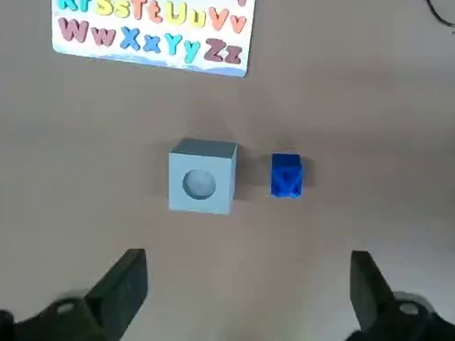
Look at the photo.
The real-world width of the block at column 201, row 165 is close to 4 inches.
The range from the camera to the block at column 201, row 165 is 20 inches.
